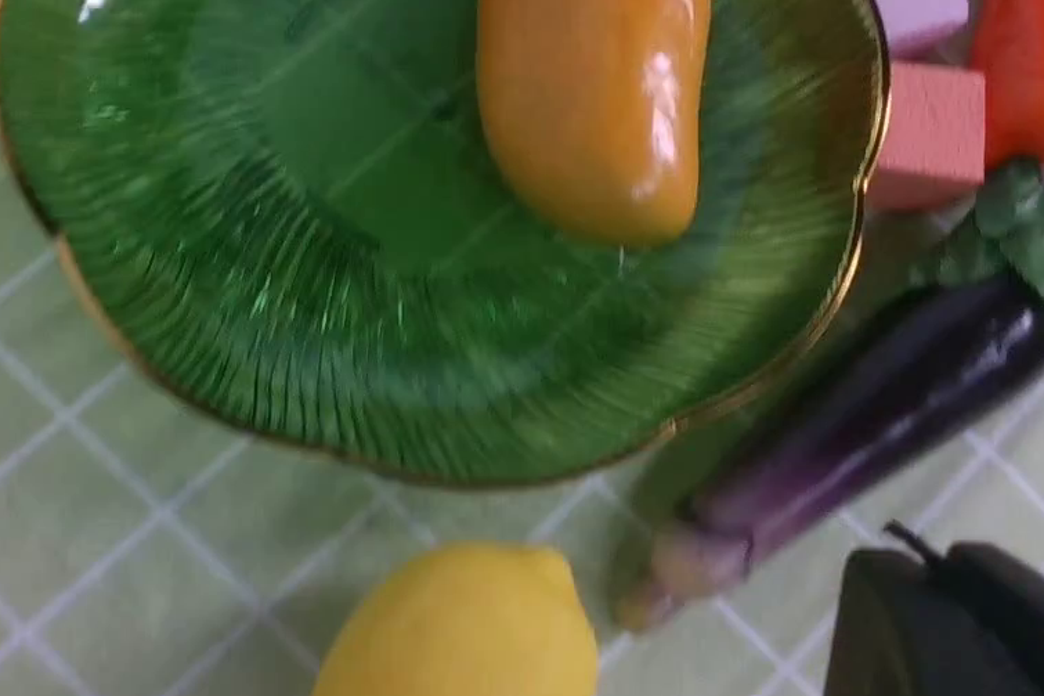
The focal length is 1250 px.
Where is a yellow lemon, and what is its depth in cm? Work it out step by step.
Pixel: (458, 675)
Endpoints: (320, 674), (596, 674)
Size in pixels = 596 - 320 = 276 px
Actual size ≈ 6.8 cm
Distance = focal length * actual size / size in pixels = 1250 * 6.8 / 276 = 30.8 cm
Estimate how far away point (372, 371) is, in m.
0.353
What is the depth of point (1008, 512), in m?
0.394
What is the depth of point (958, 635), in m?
0.098
